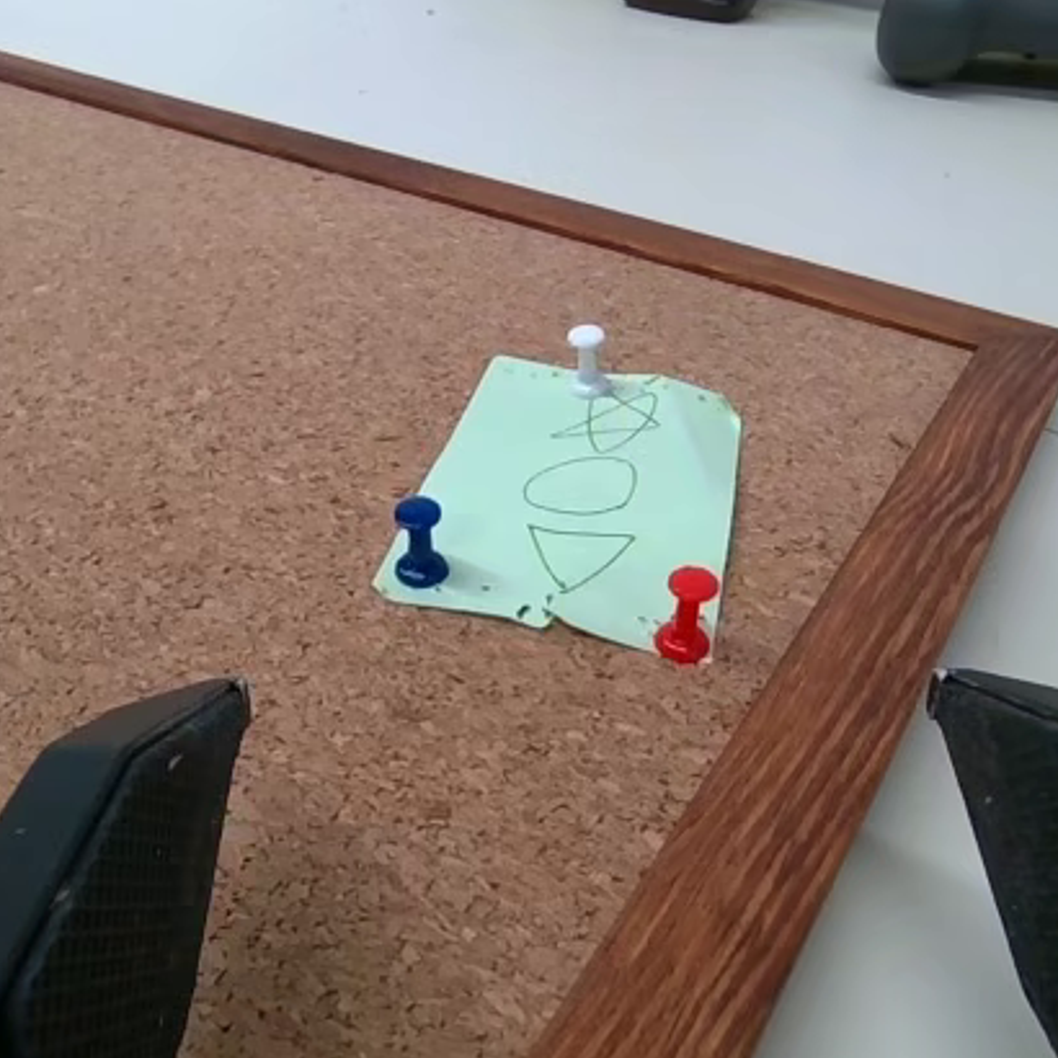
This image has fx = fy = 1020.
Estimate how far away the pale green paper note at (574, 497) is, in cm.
16.5
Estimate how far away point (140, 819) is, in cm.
7.5
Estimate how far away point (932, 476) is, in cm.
17.1
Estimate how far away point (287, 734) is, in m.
0.127
